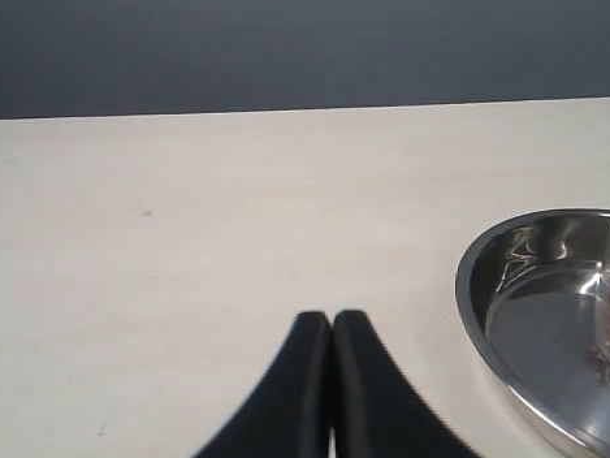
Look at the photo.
The depth of the spot at pixel [250, 172] is 562 millimetres.
Of the spot at pixel [523, 188] and the dish at pixel [496, 296], the one sitting further away is the spot at pixel [523, 188].
Checking the spot at pixel [481, 172] against the spot at pixel [26, 430], the farther from the camera turns out to be the spot at pixel [481, 172].
The spot at pixel [451, 130] appears at a camera distance of 636 millimetres.
Judging by eye, the spot at pixel [485, 245] is 408 millimetres from the camera.
From where the picture was taken, the spot at pixel [416, 130] is about 634 millimetres away.
The spot at pixel [485, 245] lies at a distance from the dish at pixel [496, 296] of about 36 millimetres.
